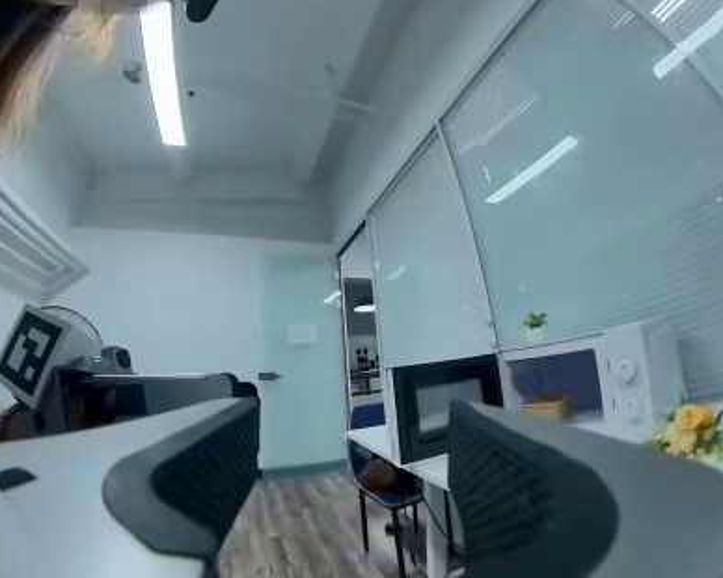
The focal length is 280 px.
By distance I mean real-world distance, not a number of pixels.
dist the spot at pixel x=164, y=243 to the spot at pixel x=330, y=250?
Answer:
1.84 m
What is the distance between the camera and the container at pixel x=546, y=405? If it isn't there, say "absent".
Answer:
Maybe 0.62 m.
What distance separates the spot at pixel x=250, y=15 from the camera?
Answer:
The camera is 1.38 m from the spot at pixel x=250, y=15.
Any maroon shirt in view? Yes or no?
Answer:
no
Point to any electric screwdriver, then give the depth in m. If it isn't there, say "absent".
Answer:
absent
